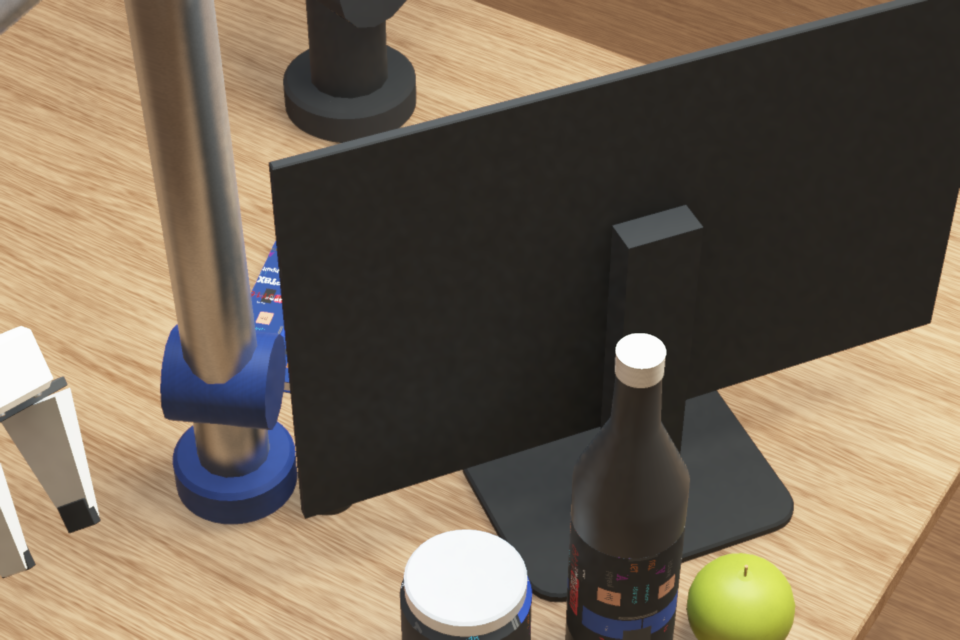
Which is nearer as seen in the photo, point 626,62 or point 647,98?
point 647,98

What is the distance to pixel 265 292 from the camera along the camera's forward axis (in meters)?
1.679

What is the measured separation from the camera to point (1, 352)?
3.454 ft

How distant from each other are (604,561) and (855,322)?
33.0cm

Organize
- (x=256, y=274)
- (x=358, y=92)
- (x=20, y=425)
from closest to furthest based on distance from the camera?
1. (x=20, y=425)
2. (x=256, y=274)
3. (x=358, y=92)

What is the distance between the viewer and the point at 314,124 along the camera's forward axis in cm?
183.6

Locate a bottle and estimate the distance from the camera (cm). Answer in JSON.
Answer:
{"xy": [628, 511], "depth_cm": 126.6}

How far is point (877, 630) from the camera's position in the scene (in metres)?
2.376

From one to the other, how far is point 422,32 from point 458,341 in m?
0.692

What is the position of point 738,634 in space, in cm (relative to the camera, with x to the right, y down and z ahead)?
(17.8, 21.6, 137.4)

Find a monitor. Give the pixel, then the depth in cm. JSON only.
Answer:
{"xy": [603, 238], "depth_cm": 134.0}

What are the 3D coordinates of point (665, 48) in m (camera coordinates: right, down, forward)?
(0.300, -0.438, 3.226)

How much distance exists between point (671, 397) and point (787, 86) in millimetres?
251

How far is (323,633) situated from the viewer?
1.436 m

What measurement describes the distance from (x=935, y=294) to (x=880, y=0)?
189.5 cm

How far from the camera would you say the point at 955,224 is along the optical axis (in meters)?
1.762

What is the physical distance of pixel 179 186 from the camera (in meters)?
1.293

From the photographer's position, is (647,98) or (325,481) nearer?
(647,98)

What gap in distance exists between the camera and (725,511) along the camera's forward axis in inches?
59.32
